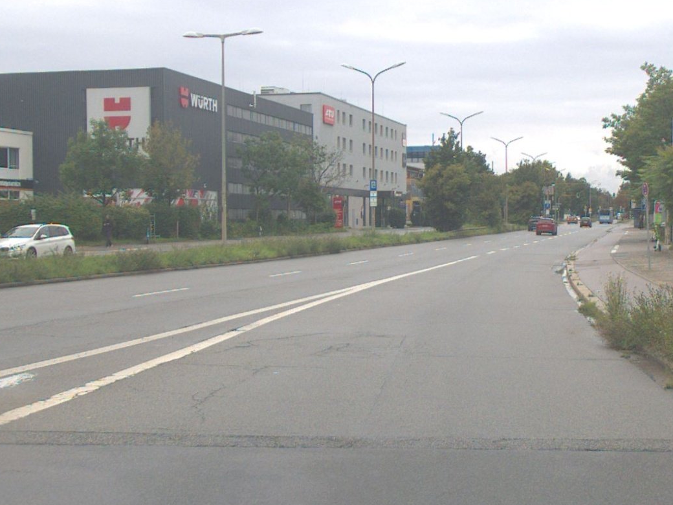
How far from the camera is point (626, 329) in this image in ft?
47.7

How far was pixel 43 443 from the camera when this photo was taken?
307 inches

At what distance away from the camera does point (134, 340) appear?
14.8 metres

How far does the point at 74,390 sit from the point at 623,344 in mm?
7708

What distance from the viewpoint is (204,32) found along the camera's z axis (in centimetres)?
4140

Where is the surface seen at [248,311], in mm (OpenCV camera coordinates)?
(-1570, 1017, 18998)

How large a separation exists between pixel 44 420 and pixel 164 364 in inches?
133

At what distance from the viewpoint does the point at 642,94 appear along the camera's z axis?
6803 centimetres

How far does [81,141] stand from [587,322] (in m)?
54.9

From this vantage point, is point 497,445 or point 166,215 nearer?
point 497,445

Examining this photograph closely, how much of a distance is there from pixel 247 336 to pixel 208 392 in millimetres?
5037

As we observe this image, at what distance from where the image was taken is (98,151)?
68.4 metres

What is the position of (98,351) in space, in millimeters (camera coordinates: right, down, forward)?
(-2989, 1183, 13470)

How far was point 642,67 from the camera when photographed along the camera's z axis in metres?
70.3

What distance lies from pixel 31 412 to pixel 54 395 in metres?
0.94

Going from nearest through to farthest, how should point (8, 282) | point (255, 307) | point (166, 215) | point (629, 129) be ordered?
1. point (255, 307)
2. point (8, 282)
3. point (629, 129)
4. point (166, 215)

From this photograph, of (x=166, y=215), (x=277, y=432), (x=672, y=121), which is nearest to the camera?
(x=277, y=432)

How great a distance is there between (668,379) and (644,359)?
7.06 ft

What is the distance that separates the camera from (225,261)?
3752 cm

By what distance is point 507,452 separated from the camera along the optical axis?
7394 mm

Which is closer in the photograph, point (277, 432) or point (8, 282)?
point (277, 432)

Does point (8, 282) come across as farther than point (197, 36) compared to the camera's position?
No

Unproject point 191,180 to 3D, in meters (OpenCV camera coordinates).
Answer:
(-10.24, -4.91, 75.60)
